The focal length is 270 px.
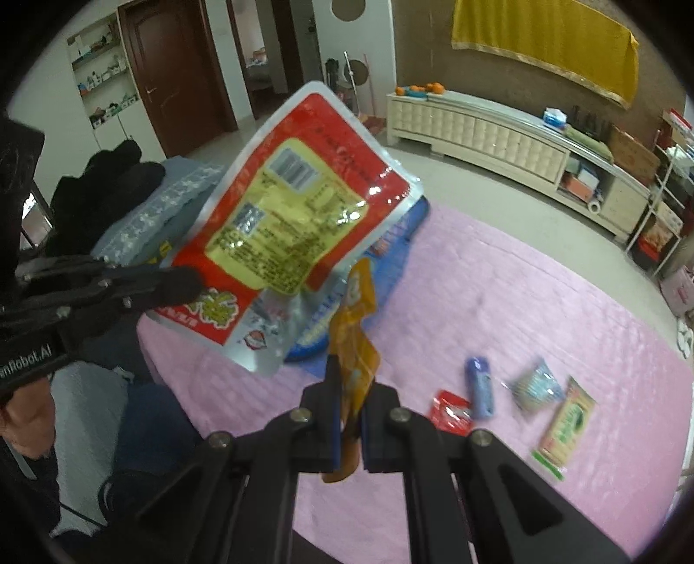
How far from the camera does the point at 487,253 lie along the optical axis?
1.296 ft

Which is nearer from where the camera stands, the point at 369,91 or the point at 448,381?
the point at 448,381

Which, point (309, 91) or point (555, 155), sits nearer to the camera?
point (309, 91)

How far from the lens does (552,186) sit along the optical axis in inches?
41.05

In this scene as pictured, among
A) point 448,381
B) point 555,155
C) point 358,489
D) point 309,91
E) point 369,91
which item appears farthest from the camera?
point 369,91

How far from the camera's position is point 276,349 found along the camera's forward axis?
144 millimetres

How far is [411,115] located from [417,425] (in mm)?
1683

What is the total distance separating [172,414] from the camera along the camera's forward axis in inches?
10.40

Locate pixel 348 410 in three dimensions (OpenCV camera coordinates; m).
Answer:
(0.000, 0.039, 0.084)

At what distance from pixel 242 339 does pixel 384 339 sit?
0.221 metres

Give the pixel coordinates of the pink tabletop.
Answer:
(543, 304)

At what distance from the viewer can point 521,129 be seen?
94.3 centimetres

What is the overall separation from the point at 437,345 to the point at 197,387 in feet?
1.060

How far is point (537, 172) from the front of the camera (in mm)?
1060

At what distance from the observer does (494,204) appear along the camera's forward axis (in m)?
1.120

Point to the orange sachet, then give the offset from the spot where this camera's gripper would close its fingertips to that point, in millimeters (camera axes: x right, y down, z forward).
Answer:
(353, 342), offset (1, -19, -33)

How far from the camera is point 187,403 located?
0.290m

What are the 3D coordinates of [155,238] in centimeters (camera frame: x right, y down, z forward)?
(-52.3, -15.3, 57.0)

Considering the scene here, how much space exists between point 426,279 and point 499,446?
1.091 ft
